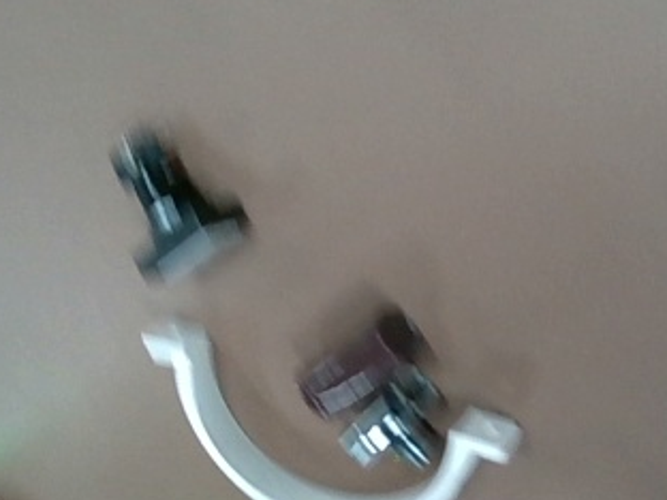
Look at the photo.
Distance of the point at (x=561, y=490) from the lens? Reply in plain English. I'd estimate 0.39 m.
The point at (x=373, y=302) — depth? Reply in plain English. It's about 0.40 m away.
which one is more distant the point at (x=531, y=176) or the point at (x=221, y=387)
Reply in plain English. The point at (x=221, y=387) lies farther out.
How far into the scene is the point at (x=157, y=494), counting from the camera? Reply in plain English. 0.52 m, roughly.
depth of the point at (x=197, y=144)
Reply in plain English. The depth is 0.41 m.
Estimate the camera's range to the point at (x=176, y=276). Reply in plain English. Around 0.45 m.
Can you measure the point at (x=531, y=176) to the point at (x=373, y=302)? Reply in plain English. About 0.10 m.
